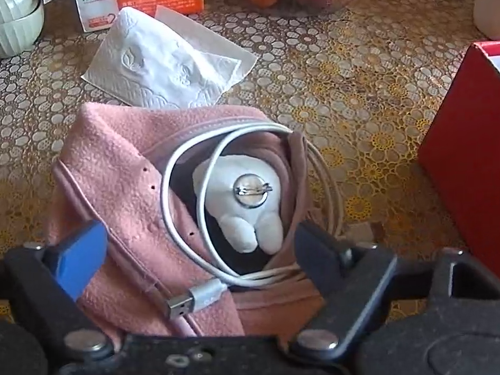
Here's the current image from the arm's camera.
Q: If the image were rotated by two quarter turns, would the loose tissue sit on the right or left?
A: right
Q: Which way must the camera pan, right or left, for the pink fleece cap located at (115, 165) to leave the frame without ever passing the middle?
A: right
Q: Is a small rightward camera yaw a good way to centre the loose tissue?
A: no
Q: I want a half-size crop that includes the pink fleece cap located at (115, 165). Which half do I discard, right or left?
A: right
